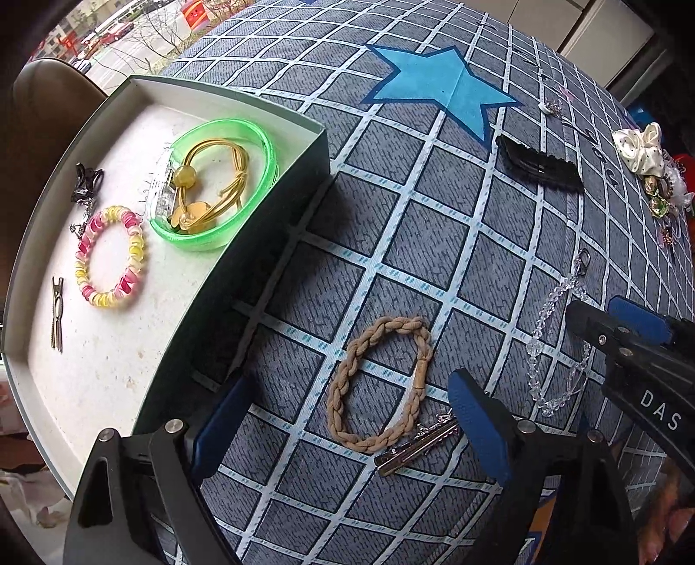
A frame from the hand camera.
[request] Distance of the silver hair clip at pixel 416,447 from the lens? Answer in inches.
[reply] Roughly 4.3 inches.
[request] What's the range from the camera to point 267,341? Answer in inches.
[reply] Approximately 4.6 inches.
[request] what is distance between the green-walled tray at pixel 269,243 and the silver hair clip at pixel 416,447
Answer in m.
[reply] Roughly 0.117 metres in a straight line.
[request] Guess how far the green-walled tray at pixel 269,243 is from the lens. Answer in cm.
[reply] Roughly 11.8 centimetres from the viewpoint.
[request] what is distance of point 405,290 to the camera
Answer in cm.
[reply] It's 12.2 centimetres away.
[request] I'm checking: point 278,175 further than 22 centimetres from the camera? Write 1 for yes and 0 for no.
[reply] 0
